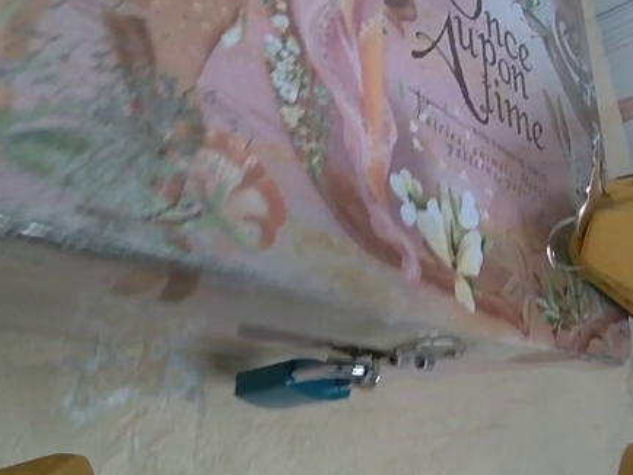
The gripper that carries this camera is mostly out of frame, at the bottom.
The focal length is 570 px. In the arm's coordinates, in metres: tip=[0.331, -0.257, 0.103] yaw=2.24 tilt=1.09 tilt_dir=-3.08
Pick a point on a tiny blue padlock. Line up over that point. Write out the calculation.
Tiny blue padlock: at (298, 382)
Spot straight below the gripper: (110, 472)
Gap right in the image ≈ 0.031 m
Gap up in the image ≈ 0.024 m
Image right, in the arm's axes = (cos(yaw), sin(yaw)) = (cos(2.24), sin(2.24)) = (-0.620, 0.784)
Image up, in the arm's axes = (-sin(yaw), cos(yaw)) = (-0.784, -0.620)
Move = gap right × image right + gap up × image up = 0.031 × (-0.620, 0.784) + 0.024 × (-0.784, -0.620) = (-0.038, 0.009) m
Target = tip + move = (0.331, -0.257) + (-0.038, 0.009) = (0.293, -0.248) m
Distance to move = √((-0.038)² + 0.009²) = 0.039 m
Already lined up (within 0.02 m)? 0.039 ≥ 0.02, so no
